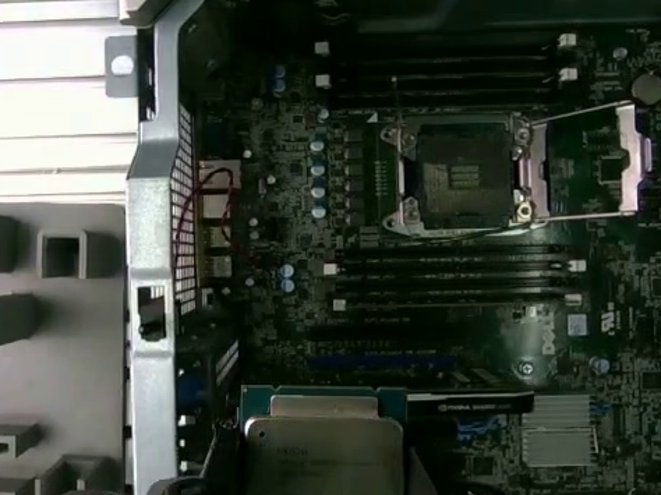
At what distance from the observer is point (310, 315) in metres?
0.348

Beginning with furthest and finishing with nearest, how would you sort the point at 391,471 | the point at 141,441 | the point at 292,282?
the point at 292,282
the point at 141,441
the point at 391,471

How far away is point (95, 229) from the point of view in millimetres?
360

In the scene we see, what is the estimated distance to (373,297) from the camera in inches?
13.66

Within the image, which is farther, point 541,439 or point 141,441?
point 541,439

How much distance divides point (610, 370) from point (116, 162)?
345 millimetres

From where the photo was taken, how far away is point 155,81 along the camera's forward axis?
0.702 feet

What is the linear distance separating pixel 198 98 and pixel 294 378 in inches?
7.27

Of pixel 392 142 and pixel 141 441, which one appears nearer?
pixel 141 441

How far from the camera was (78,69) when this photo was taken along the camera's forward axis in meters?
0.364

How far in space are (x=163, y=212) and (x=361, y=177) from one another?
17.3 cm

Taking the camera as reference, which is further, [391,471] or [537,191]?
[537,191]

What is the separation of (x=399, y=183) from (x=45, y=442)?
289mm

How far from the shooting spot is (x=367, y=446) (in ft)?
0.473

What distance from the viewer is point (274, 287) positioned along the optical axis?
34.7 centimetres

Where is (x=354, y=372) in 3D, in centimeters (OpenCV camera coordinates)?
(1.4, 7.5, 33.1)

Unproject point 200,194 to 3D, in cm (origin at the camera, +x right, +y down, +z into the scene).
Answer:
(-7.6, -3.1, 31.7)

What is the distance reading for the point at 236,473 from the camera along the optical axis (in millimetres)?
137

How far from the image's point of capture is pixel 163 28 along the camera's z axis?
21.4 centimetres

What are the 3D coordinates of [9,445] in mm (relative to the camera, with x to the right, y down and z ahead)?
(-206, 127, 336)

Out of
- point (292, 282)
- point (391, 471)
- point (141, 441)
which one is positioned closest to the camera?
point (391, 471)

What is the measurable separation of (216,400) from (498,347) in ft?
0.614

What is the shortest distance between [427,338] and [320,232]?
94mm
